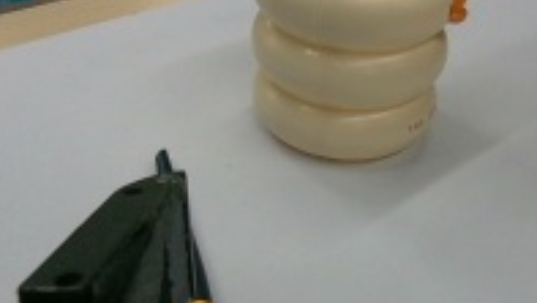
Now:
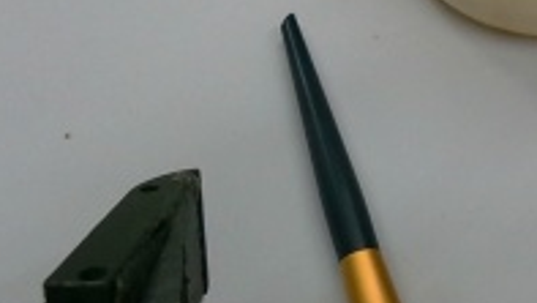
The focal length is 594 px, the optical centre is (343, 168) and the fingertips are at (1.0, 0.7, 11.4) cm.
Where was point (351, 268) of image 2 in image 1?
out of view
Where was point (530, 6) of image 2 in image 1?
[338, 139]
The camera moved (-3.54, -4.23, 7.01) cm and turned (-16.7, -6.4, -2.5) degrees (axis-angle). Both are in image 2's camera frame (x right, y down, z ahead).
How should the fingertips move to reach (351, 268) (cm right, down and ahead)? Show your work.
Same point in image 1: out of view, so can't triangulate
Depth by eye ~ 16.7 cm
Right of the camera = (x - centre x) * depth / focal length = (351 - 343) * 16.7 / 594 = 0.2 cm
Down from the camera = (y - centre y) * depth / focal length = (268 - 168) * 16.7 / 594 = 2.8 cm
Offset = (right, down, depth) - fingertips = (0.2, 2.8, 16.7) - (1.0, 0.7, 11.4) = (-0.8, 2.1, 5.3) cm
Between the fingers? no
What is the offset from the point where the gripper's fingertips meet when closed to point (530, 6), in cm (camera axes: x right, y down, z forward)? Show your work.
Same point in image 1: (338, 139)
Lens distortion: small
Corrected for the turn = (338, 139) rotated by (16.7, 6.4, 2.5) degrees = (412, -42)
Shift in x = 412 - 530 = -118 px
Pixels from centre = 412 - 343 = 69 px
Depth = (focal length * move right - pixels from centre * move ahead) / shift = (594 * (-3.54) - 69 * 7.01) / (-118) = (-2102.76 - 483.69) / (-118) = -2586.45 / (-118) = 21.9 cm
Right of the camera = (x - centre x) * depth / focal length = (530 - 343) * 21.9 / 594 = 6.9 cm
Down from the camera = (y - centre y) * depth / focal length = (6 - 168) * 21.9 / 594 = -6.0 cm
Offset = (right, down, depth) - fingertips = (6.9, -6.0, 21.9) - (1.0, 0.7, 11.4) = (5.9, -6.7, 10.5) cm
Between the fingers? no
